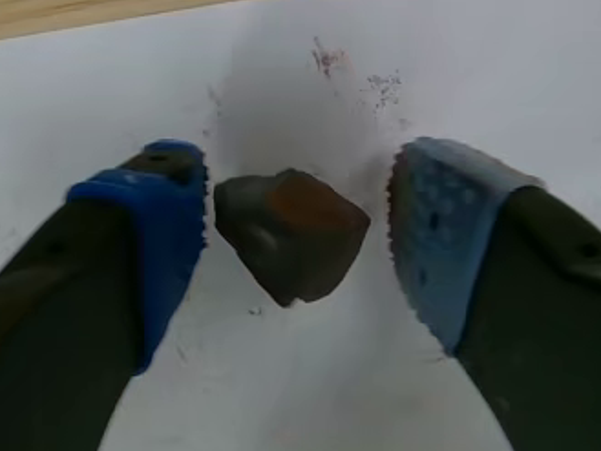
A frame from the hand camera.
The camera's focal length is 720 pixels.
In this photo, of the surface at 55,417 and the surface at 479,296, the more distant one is the surface at 479,296.
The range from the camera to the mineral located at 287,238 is 12 centimeters.
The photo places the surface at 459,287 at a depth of 12 centimeters.
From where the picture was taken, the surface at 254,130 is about 12 centimeters away.
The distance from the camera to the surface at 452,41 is 12 centimeters.
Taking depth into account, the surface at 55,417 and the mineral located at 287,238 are 5 centimeters apart.
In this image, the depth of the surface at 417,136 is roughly 12 centimeters.
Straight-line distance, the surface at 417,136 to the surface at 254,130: 3 centimeters.
